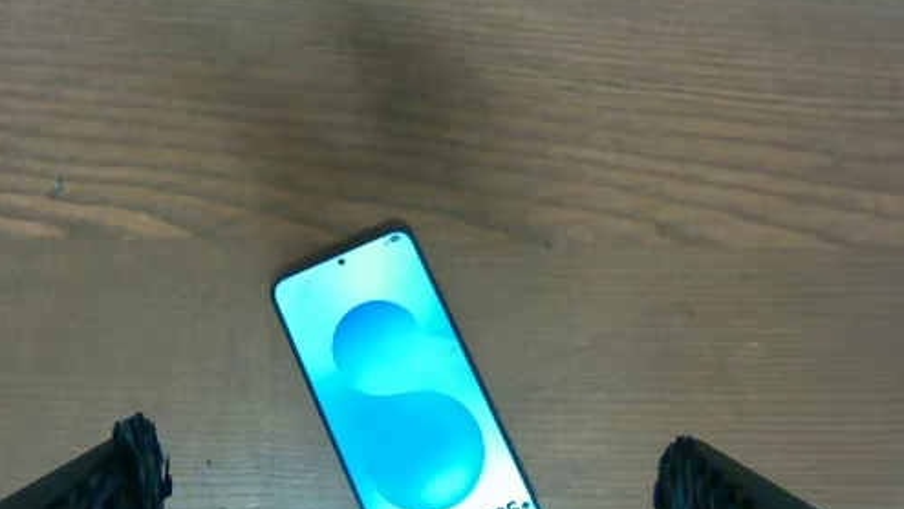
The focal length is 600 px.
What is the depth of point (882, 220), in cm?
33.1
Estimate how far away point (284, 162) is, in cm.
30.4
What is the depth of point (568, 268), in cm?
30.8
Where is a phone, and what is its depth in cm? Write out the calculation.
Position in the image: (432, 465)
Endpoints: (332, 438), (477, 372)
Size in the image = sqrt((477 - 332)^2 + (438 - 372)^2) = 159 px
Real size ≈ 7.4 cm
Distance = focal length * real size / size in the image = 600 * 7.4 / 159 = 27.9 cm
